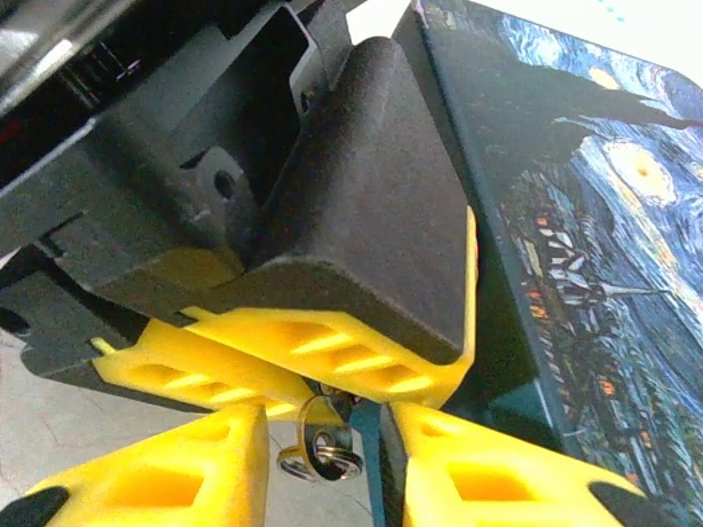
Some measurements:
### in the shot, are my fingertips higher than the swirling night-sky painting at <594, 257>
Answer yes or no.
No.

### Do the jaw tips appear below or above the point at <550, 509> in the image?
In the image, the jaw tips are above the point at <550, 509>.

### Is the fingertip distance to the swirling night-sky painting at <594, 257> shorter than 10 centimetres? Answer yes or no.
yes

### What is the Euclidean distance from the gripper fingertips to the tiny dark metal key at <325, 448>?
The separation between the fingertips and the tiny dark metal key at <325, 448> measures 0.3 centimetres.

